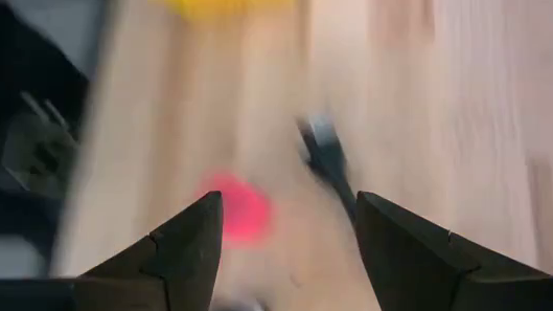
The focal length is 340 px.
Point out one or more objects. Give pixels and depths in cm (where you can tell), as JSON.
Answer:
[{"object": "cable", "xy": [325, 158]}, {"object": "red block", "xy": [234, 207], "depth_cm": 19.5}]

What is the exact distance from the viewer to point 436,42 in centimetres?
22.9

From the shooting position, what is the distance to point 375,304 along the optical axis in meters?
0.197

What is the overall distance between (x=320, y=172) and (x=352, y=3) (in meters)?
0.133

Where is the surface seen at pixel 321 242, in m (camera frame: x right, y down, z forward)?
(0.028, 0.054, 0.213)

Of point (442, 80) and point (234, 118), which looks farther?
point (234, 118)

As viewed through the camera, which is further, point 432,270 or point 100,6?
point 100,6

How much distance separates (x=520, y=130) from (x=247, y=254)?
180mm

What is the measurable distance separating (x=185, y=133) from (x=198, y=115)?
0.017 metres

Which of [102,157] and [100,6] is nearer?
[102,157]

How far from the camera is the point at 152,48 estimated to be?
0.295 metres

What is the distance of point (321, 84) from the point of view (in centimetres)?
24.3

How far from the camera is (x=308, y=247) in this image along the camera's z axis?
8.44 inches

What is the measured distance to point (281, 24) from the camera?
0.265m

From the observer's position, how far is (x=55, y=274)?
10.29 inches

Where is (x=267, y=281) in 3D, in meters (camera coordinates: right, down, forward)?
(-0.006, 0.079, 0.216)

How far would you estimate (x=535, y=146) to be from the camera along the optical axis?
197 mm

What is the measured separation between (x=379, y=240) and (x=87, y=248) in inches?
9.63
